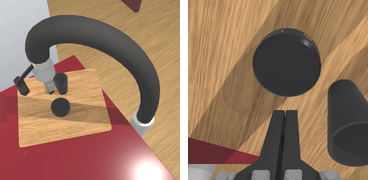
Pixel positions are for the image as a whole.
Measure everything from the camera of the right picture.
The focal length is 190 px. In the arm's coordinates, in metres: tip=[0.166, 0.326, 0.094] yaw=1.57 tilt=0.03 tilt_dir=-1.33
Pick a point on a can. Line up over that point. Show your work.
Can: at (287, 62)
Where the gripper would land: (295, 56)
Offset right in the image ≈ -0.010 m
Offset up in the image ≈ -0.008 m
Image right, in the arm's axes = (cos(yaw), sin(yaw)) = (cos(1.57), sin(1.57)) = (0.001, 1.000)
Image up, in the arm's axes = (-sin(yaw), cos(yaw)) = (-1.000, 0.001)
Move = offset right * image right + offset up * image up = -0.010 * (0.001, 1.000) + (-0.008) * (-1.000, 0.001) = (0.008, -0.010) m
Target = tip + move = (0.166, 0.326) + (0.008, -0.010) = (0.174, 0.316) m
Distance to move = sqrt(0.008^2 + (-0.010)^2) = 0.013 m
Lined up to begin with (within 0.02 m)? 0.013 < 0.02, so yes
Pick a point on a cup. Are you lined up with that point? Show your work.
Cup: at (356, 137)
Where the gripper would land: (295, 56)
Offset right in the image ≈ 0.077 m
Offset up in the image ≈ -0.095 m
Image right, in the arm's axes = (cos(yaw), sin(yaw)) = (cos(1.57), sin(1.57)) = (0.001, 1.000)
Image up, in the arm's axes = (-sin(yaw), cos(yaw)) = (-1.000, 0.001)
Move = offset right * image right + offset up * image up = 0.077 * (0.001, 1.000) + (-0.095) * (-1.000, 0.001) = (0.095, 0.077) m
Target = tip + move = (0.166, 0.326) + (0.095, 0.077) = (0.261, 0.403) m
Distance to move = sqrt(0.095^2 + 0.077^2) = 0.122 m
Lined up (within 0.02 m)? 0.122 >= 0.02, so no
